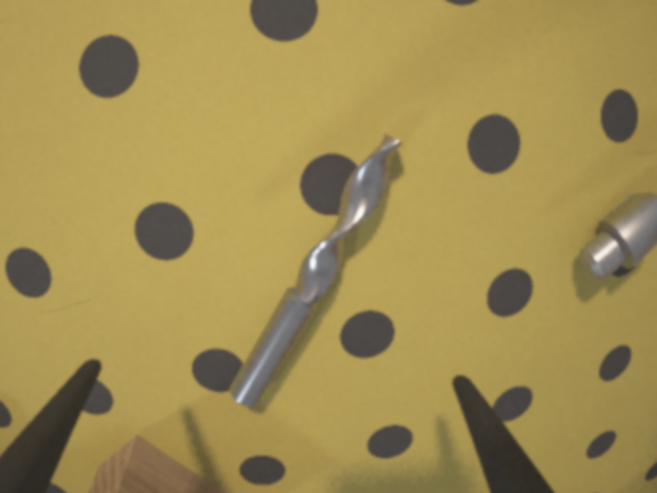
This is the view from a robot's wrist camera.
### to point at the drill bit near <313, 276> how must the gripper move in left right and up down
right 1.0 centimetres, then up 0.9 centimetres

### Q: fingertip offset to the plug near <627, 235> in gripper frame?
Options: left 11.4 centimetres, then up 2.6 centimetres, then forward 3.1 centimetres | right 11.4 centimetres, then up 2.6 centimetres, then forward 3.1 centimetres | right 11.4 centimetres, then down 2.6 centimetres, then forward 3.1 centimetres | left 11.4 centimetres, then down 2.6 centimetres, then forward 3.1 centimetres
right 11.4 centimetres, then up 2.6 centimetres, then forward 3.1 centimetres

### teleop check: sideways distance from claw to the spot at <142, 303>?
Options: right 4.6 centimetres | left 4.6 centimetres
left 4.6 centimetres

### How far ahead of your fingertips is the drill bit near <313, 276>, counting only the way the gripper faces?
Options: 6.1 centimetres | 1.4 centimetres | 2.3 centimetres | 3.7 centimetres
3.7 centimetres

